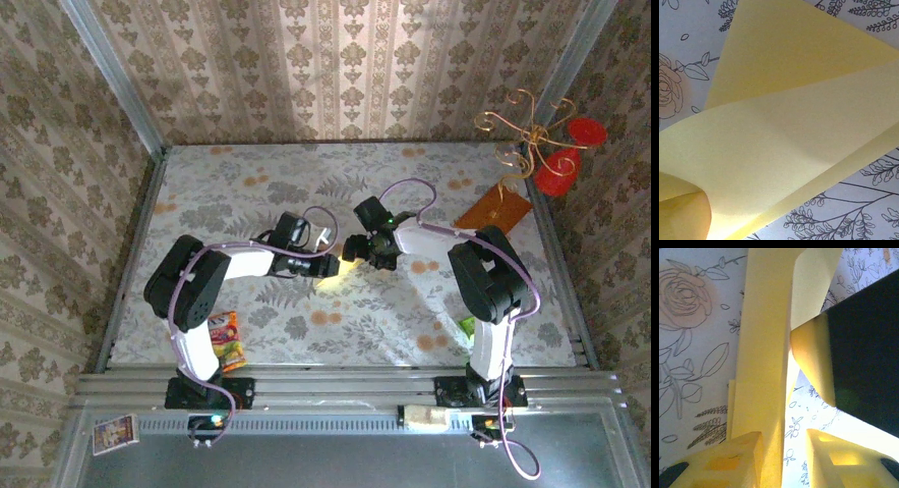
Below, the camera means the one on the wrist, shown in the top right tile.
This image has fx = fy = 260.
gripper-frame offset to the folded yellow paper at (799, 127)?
1 cm left; 3 cm up; 1 cm forward
